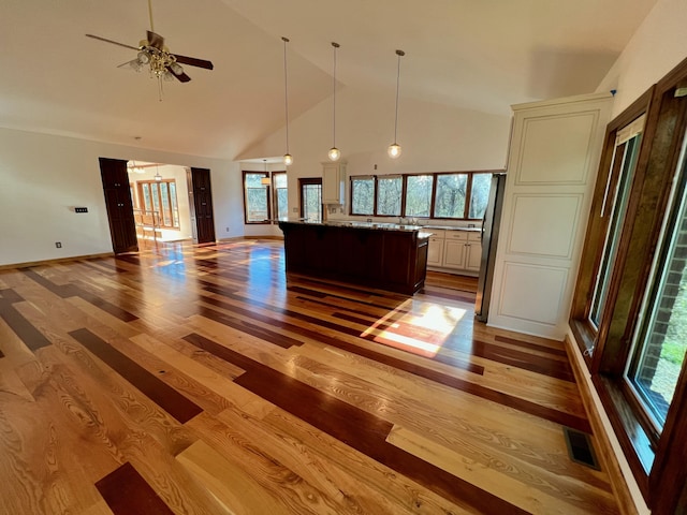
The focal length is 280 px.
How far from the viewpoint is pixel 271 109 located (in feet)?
22.7

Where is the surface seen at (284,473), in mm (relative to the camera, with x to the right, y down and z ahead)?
(-312, 1154, 1473)

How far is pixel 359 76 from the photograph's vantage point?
17.1ft

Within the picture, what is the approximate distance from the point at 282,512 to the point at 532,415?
1.70 meters

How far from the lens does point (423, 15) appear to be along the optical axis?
253cm

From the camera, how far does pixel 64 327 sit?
3.07 m

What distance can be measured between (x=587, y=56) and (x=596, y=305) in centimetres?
227

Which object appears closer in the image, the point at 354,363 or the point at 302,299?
the point at 354,363

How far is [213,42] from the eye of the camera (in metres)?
4.34

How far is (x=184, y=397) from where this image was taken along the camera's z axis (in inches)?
79.9

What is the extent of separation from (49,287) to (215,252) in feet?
11.0

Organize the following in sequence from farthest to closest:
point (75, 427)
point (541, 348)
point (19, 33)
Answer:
point (19, 33) → point (541, 348) → point (75, 427)

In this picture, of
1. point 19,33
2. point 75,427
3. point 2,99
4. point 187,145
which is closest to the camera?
point 75,427

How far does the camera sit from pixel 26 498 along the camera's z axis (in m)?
1.34

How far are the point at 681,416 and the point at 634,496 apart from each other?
57cm

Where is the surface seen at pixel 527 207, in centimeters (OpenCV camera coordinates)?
(189, -51, 284)

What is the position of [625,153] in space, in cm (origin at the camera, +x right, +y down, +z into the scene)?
(234, -86, 229)

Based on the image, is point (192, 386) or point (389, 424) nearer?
point (389, 424)

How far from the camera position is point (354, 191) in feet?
23.6

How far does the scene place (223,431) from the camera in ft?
5.69

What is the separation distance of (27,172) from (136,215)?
23.9 ft

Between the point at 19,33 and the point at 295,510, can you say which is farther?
the point at 19,33

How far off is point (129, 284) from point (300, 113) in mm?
5742
